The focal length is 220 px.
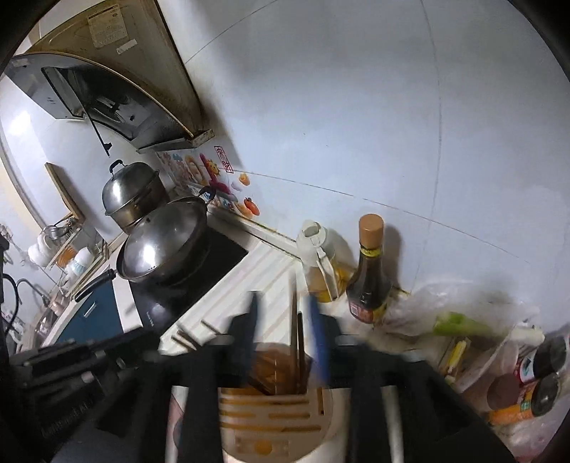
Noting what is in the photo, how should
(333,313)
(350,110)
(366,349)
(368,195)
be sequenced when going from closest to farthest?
(366,349)
(350,110)
(368,195)
(333,313)

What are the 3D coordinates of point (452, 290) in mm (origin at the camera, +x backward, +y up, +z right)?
(-254, -73, 254)

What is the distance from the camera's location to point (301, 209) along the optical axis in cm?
43.0

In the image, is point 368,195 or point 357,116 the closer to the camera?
point 357,116

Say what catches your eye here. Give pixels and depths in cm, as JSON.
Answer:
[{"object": "cream utensil holder", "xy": [277, 423], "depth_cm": 15.8}]

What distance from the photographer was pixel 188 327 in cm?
49.8

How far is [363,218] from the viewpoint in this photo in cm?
26.2

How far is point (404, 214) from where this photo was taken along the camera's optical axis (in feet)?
0.86

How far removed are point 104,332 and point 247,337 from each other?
85.5 centimetres

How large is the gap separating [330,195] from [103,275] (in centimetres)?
63.1

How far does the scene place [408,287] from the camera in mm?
349

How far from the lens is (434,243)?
0.816ft

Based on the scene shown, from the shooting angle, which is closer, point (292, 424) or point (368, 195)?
point (292, 424)

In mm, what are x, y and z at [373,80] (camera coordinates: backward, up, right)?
(-164, 162, 90)

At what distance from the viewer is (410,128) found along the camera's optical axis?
0.18 m

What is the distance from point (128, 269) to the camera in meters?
0.51

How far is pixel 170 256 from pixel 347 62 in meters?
0.51

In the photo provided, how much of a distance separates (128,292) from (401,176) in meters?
0.89
